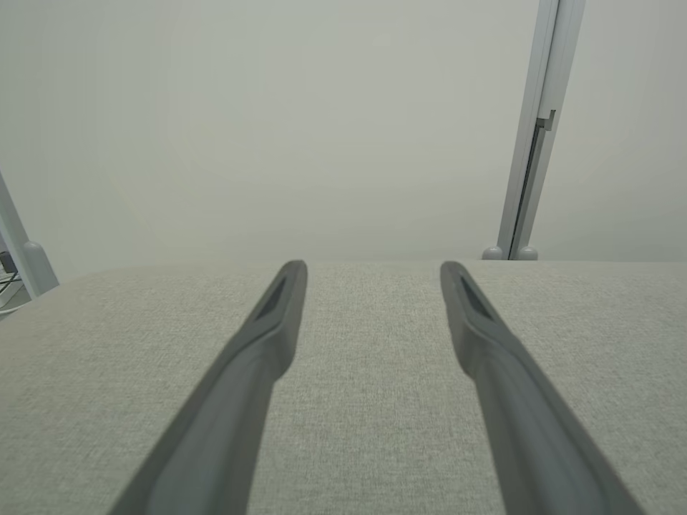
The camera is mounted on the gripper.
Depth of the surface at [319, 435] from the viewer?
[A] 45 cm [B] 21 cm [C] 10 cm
[B]
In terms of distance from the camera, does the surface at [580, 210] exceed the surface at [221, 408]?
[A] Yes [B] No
[A]
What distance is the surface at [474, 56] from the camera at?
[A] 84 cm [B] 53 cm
[B]
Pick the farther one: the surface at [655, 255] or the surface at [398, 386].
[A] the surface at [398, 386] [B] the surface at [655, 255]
[B]
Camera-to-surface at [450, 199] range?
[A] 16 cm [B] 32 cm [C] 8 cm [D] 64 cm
[D]
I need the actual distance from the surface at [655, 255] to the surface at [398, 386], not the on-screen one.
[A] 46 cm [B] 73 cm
[B]
